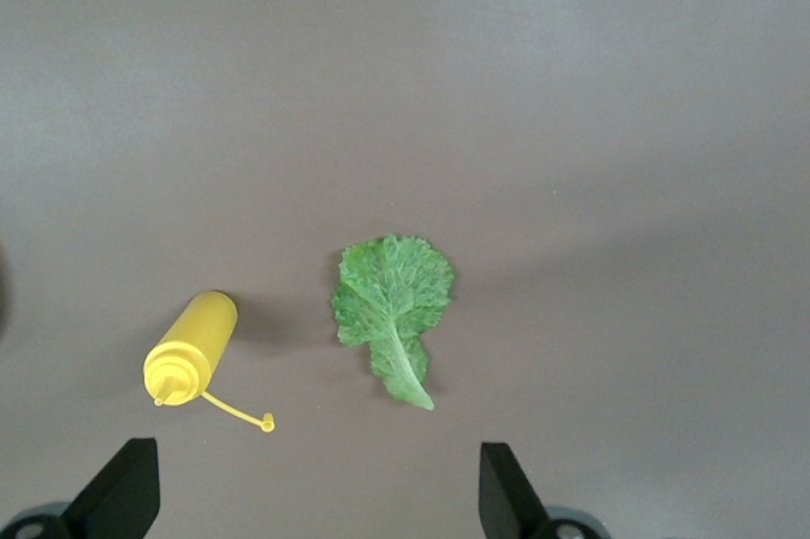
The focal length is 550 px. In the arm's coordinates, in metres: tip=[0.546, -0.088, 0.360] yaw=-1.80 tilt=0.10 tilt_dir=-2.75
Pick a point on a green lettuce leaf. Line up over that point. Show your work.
Green lettuce leaf: pixel (392, 296)
Spot straight below the gripper: (321, 242)
Offset right in the picture ≈ 0.066 m
Offset up in the picture ≈ -0.049 m
Picture right, in the arm's axes = (cos(yaw), sin(yaw)) = (cos(-1.80), sin(-1.80)) = (-0.227, -0.974)
Picture up, in the arm's axes = (-sin(yaw), cos(yaw)) = (0.974, -0.227)
Move = offset right × picture right + offset up × picture up = 0.066 × (-0.227, -0.974) + (-0.049) × (0.974, -0.227) = (-0.063, -0.053) m
New position = tip + move = (0.546, -0.088) + (-0.063, -0.053) = (0.483, -0.141) m
Distance to move = √((-0.063)² + (-0.053)²) = 0.082 m
Lined up before the move (within 0.02 m)? 0.082 ≥ 0.02, so no
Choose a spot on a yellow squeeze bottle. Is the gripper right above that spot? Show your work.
Yellow squeeze bottle: pixel (191, 345)
Spot straight below the gripper: (321, 242)
Offset right in the picture ≈ -0.094 m
Offset up in the picture ≈ -0.049 m
Picture right, in the arm's axes = (cos(yaw), sin(yaw)) = (cos(-1.80), sin(-1.80)) = (-0.227, -0.974)
Picture up, in the arm's axes = (-sin(yaw), cos(yaw)) = (0.974, -0.227)
Move = offset right × picture right + offset up × picture up = -0.094 × (-0.227, -0.974) + (-0.049) × (0.974, -0.227) = (-0.026, 0.103) m
New position = tip + move = (0.546, -0.088) + (-0.026, 0.103) = (0.520, 0.015) m
Distance to move = √((-0.026)² + 0.103²) = 0.106 m
Lined up (within 0.02 m)? 0.106 ≥ 0.02, so no
